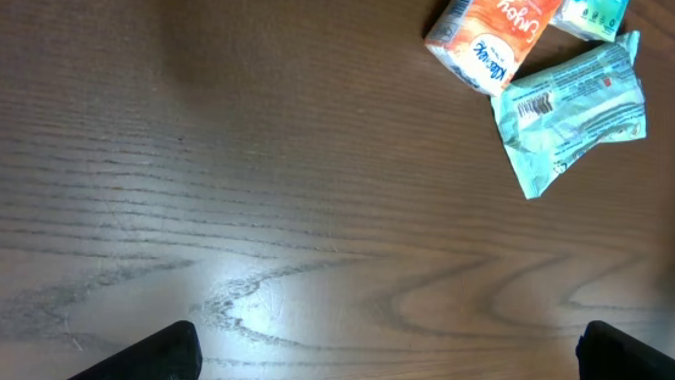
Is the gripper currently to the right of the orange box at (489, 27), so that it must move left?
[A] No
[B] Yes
[A]

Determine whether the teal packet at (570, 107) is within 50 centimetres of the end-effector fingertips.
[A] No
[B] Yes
[B]

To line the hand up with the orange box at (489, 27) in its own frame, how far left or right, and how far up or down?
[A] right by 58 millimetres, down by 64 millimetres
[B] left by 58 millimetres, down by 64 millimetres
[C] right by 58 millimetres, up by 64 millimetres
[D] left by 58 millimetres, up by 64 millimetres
[C]

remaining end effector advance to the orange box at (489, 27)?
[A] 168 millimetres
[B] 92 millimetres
[A]

